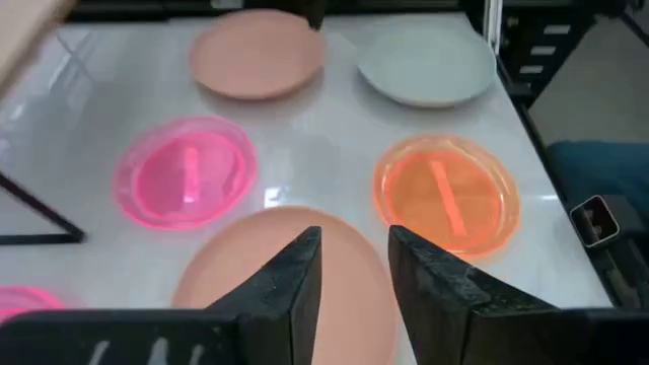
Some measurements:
Question: gripper has to go left to reach the orange plate at (444, 187)? Format: JSON
Answer: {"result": false}

Question: How far forward of the tool tip is the orange plate at (444, 187), along the tool axis in centimetres? Format: JSON
Answer: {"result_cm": 25.0}

